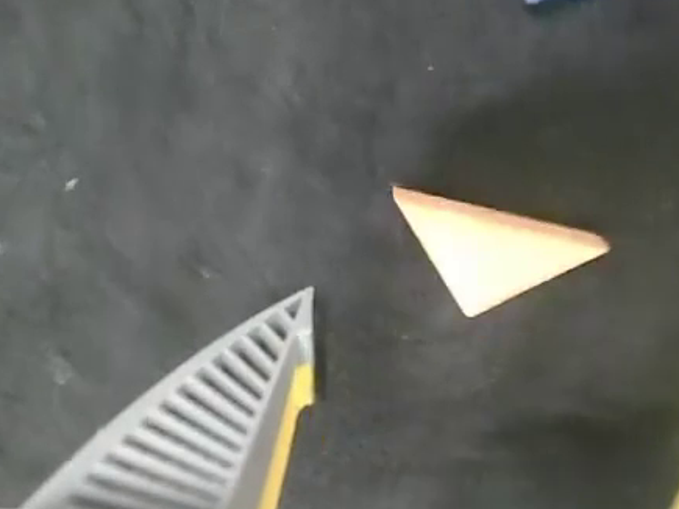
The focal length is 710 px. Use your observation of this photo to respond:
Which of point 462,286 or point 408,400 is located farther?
point 408,400

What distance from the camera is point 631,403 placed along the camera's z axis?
0.180 meters

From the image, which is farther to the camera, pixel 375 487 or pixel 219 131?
pixel 375 487

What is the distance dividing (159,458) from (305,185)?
0.078 m

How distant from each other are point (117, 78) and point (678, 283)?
134mm

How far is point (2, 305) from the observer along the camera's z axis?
169mm

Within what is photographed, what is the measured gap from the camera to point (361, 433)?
183mm

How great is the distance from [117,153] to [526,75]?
0.089m

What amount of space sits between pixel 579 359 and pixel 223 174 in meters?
0.097

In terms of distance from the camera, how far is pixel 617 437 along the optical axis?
18.4cm

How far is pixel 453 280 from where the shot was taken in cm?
14.8

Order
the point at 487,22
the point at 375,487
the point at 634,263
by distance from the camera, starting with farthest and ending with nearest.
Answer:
1. the point at 375,487
2. the point at 634,263
3. the point at 487,22

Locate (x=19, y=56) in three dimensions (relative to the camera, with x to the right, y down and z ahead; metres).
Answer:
(-0.065, -0.040, 0.144)

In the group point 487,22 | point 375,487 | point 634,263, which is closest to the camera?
point 487,22

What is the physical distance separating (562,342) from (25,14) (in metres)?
0.140

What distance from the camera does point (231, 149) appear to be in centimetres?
15.3

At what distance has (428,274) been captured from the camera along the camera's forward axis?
16.6 cm

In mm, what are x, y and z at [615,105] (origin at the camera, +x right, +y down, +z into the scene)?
(58, -31, 147)

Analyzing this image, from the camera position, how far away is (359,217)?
0.523ft

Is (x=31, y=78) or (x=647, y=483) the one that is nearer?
(x=31, y=78)

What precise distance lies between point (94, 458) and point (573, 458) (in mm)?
135

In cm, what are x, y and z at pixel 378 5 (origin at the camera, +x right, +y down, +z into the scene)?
(0.8, -4.9, 13.8)

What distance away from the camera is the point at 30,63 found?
145 mm
